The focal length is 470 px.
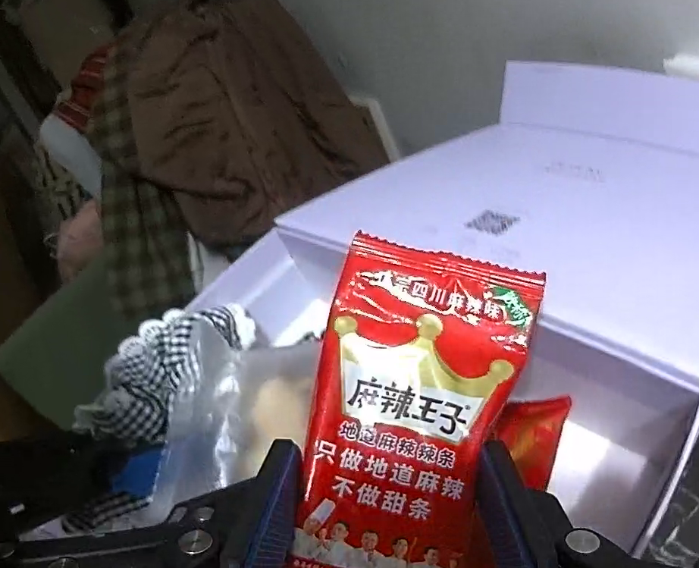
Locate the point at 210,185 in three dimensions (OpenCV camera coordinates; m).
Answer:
(-0.213, -0.152, 0.682)

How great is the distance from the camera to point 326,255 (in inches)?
9.04

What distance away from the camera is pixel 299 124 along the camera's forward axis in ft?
2.45

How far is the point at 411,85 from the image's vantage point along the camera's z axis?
0.67m

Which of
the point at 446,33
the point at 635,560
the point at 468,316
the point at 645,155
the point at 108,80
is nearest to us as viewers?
the point at 635,560

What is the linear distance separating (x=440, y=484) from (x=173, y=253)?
66.8cm

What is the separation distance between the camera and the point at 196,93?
25.51 inches

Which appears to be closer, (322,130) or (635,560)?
(635,560)

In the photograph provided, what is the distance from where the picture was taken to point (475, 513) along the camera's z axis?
10.4 cm

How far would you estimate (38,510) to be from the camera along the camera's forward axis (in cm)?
12.1

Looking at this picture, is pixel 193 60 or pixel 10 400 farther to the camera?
pixel 10 400

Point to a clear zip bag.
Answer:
[255,402]

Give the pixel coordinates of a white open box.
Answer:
(688, 417)

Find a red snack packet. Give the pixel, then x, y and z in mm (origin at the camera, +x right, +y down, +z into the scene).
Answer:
(407, 447), at (14, 40, 110)

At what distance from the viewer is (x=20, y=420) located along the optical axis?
89.5cm

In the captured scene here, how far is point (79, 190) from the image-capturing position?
1720 millimetres

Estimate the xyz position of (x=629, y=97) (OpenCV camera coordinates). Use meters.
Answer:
(0.195, -0.139, 0.272)

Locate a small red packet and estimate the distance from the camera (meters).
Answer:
(532, 440), 0.141 meters

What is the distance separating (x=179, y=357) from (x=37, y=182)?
202.0cm

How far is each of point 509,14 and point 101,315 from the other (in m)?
0.93

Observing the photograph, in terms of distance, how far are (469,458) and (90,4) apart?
10.252 feet
